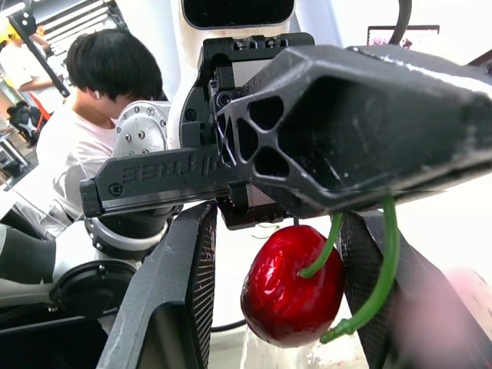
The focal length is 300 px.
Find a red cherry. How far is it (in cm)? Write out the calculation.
Pixel: (293, 286)
Opposite edges: (251, 265), (338, 308)
Apparent size = sqrt((338 - 251)**2 + (308 - 265)**2) = 97 px
Physical size ~ 2.4 cm
Distance = focal length * physical size / apparent size = 300 * 2.4 / 97 = 7.4 cm
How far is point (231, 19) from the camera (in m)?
0.12
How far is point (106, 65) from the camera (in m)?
0.79
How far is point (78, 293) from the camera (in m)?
0.24
